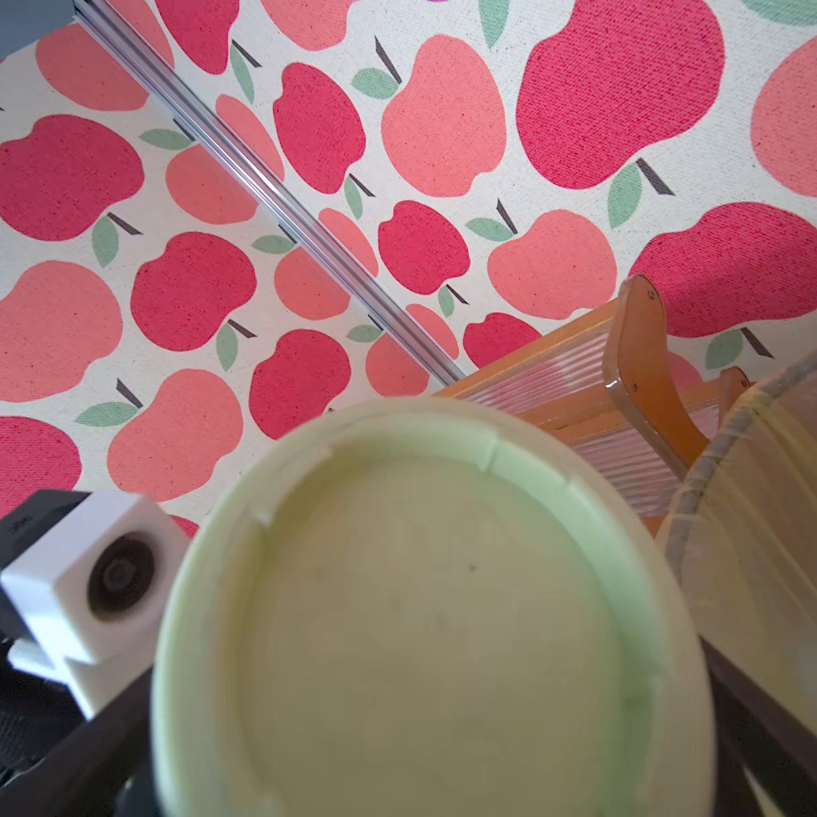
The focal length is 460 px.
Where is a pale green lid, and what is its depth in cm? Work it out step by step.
Position in the image: (427, 645)
Edge pixels: (167, 607), (683, 607)
Apparent span = 683 - 167 = 516 px
True span ≈ 7.8 cm
Distance = focal length · true span / apparent span = 460 · 7.8 / 516 = 7.0 cm
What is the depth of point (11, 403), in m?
0.576
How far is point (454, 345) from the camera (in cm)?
82.4
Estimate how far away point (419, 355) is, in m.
0.865
